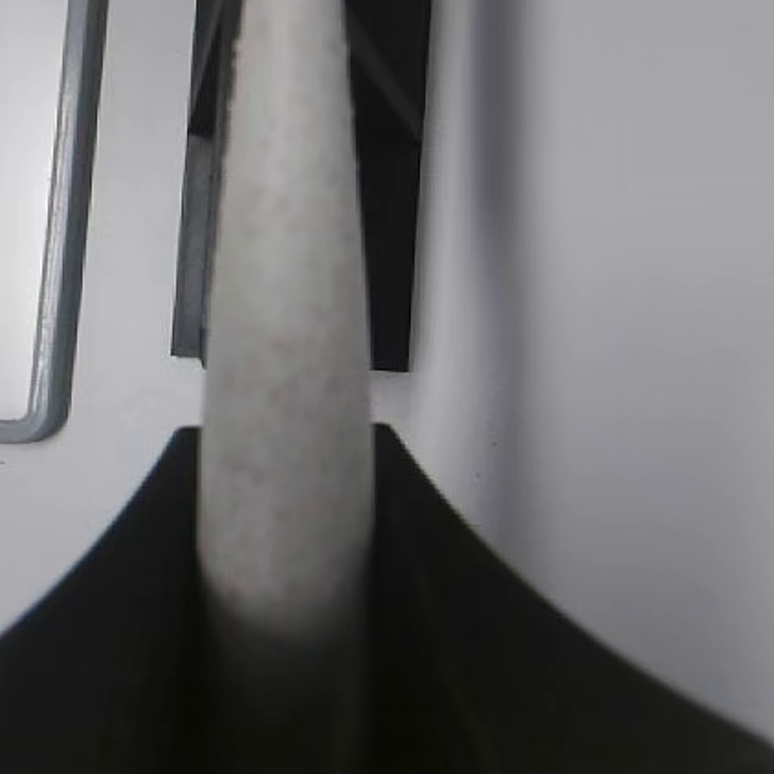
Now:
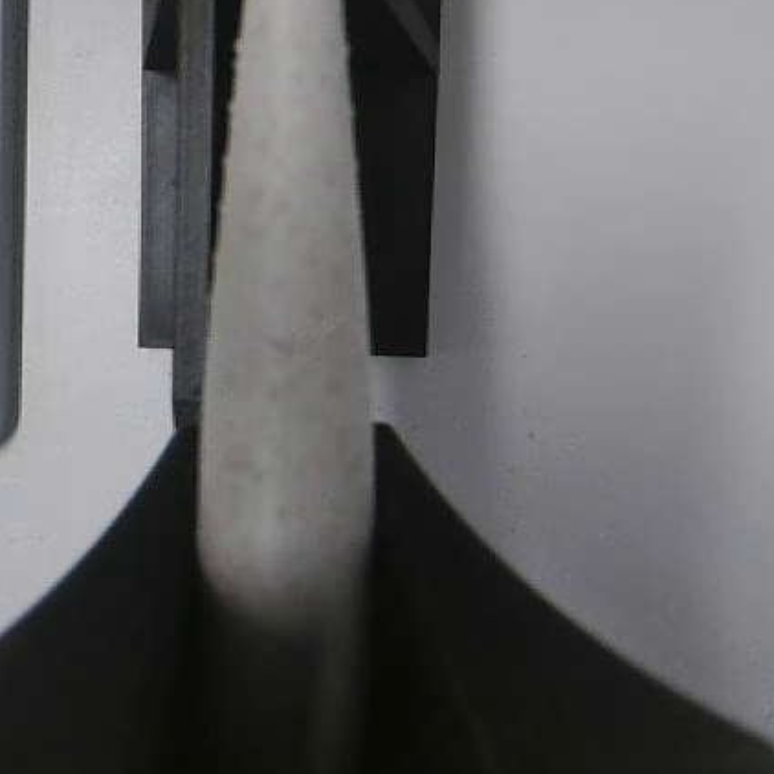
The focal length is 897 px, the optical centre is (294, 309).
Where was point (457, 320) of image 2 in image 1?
[434, 344]
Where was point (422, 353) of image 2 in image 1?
[404, 368]
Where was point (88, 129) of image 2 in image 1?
[141, 179]
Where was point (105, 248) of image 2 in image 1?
[148, 274]
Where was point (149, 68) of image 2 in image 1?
[193, 132]
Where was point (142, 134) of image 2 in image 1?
[184, 185]
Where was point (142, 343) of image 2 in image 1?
[173, 352]
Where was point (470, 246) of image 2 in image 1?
[446, 284]
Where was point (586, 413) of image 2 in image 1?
[541, 427]
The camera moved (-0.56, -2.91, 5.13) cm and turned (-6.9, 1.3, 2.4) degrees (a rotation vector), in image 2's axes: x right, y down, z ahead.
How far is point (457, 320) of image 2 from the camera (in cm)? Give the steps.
Match in image 1: (434, 344)
Lens distortion: small
Without the rotation = (434, 344) rotated by (6.9, -1.3, -2.4) degrees = (413, 230)
Disparity in y = 230 - 320 = -90 px
Pixels from centre = 230 - 309 = -79 px
Depth = (focal length * move down - pixels from centre * move ahead) / disparity = (897 * (-2.91) - (-79) * 5.13) / (-90) = (-2610.27 - (-405.27)) / (-90) = -2205 / (-90) = 24.5 cm
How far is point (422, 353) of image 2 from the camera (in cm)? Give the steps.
Match in image 1: (404, 368)
Lens distortion: small
Without the rotation = (404, 368) rotated by (6.9, -1.3, -2.4) degrees = (383, 256)
Disparity in y = 256 - 353 = -97 px
Pixels from centre = 256 - 309 = -53 px
Depth = (focal length * move down - pixels from centre * move ahead) / disparity = (897 * (-2.91) - (-53) * 5.13) / (-97) = (-2610.27 - (-271.89)) / (-97) = -2338.38 / (-97) = 24.1 cm
